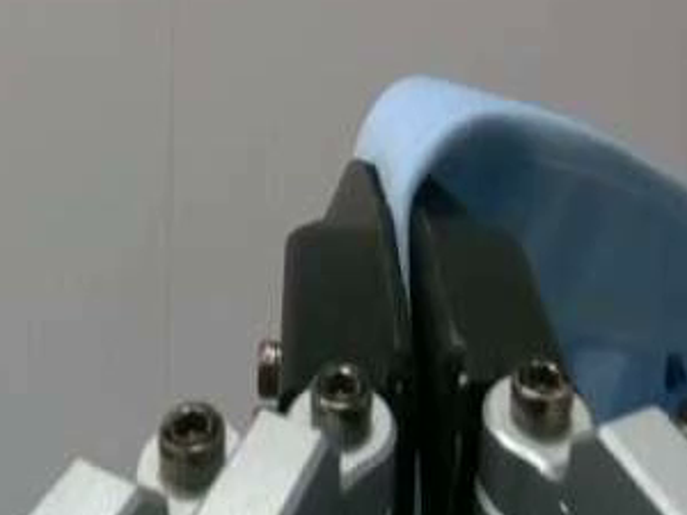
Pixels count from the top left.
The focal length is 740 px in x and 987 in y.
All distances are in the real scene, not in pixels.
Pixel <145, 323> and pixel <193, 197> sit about 0.10 m from each other.
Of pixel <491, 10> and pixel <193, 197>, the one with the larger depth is pixel <491, 10>.
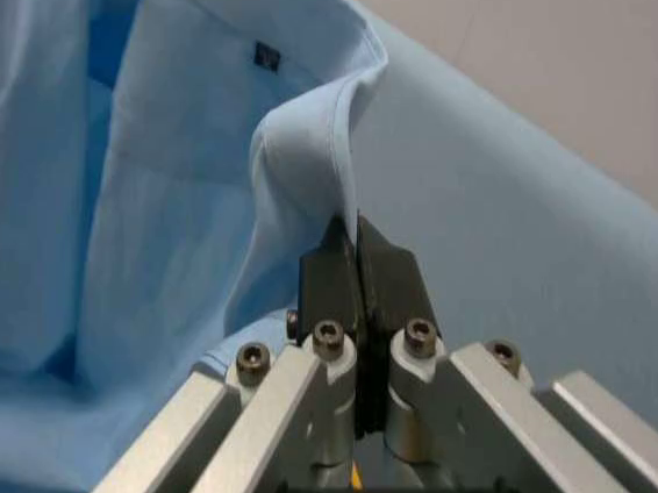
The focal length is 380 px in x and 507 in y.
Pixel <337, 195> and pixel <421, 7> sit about 0.67 m from each other.
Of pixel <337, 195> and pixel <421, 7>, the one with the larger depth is pixel <421, 7>.
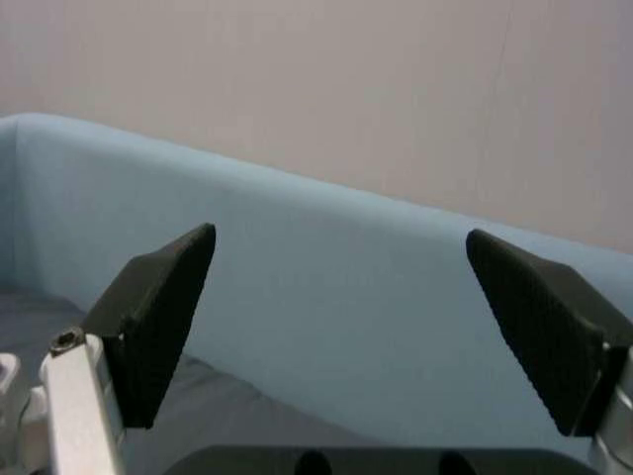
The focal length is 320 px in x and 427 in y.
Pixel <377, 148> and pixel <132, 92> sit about 0.55 m from each other.
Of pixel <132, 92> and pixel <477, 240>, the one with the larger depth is pixel <132, 92>.
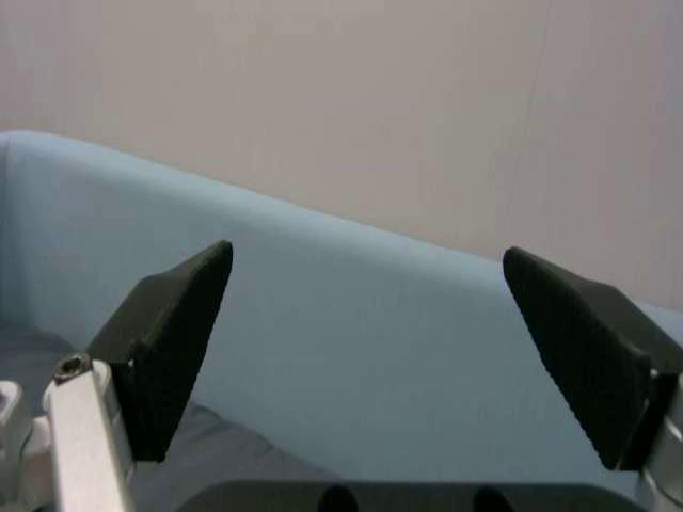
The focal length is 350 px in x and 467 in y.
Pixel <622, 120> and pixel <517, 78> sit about 0.20 m from each other.
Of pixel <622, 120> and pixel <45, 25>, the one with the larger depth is pixel <45, 25>.
